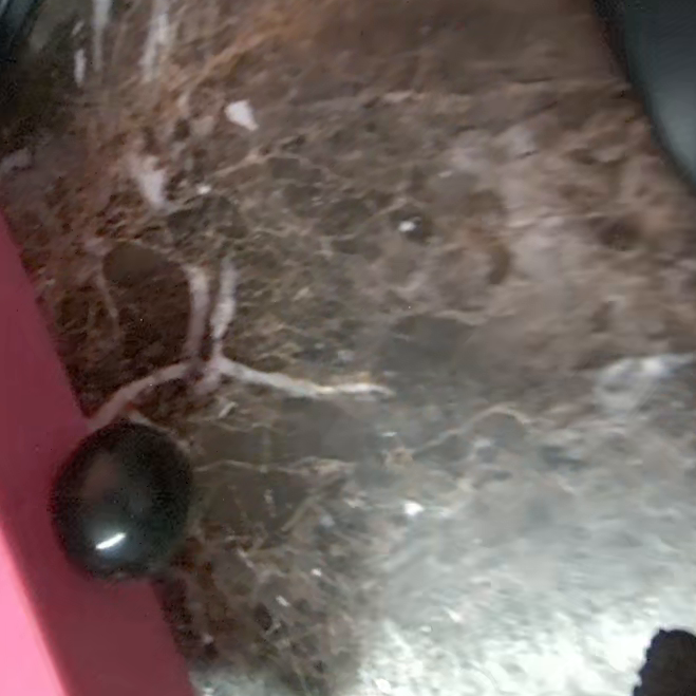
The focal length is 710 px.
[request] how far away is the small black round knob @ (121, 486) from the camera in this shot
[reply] Somewhere near 14.6 cm.
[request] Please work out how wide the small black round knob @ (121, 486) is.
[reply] The small black round knob @ (121, 486): about 2.9 cm.
